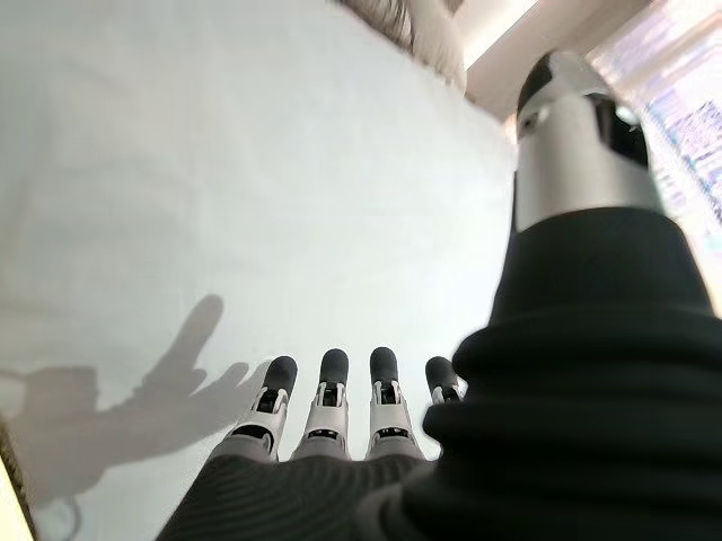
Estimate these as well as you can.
Judging by depth only, is pixel (249, 383) nearer to the viewer than pixel (509, 97)?

yep

What's the spatial distance between pixel (302, 357) and pixel (446, 349)?

0.153 meters

Which is farther out, pixel (302, 357) or pixel (446, 349)?

pixel (446, 349)

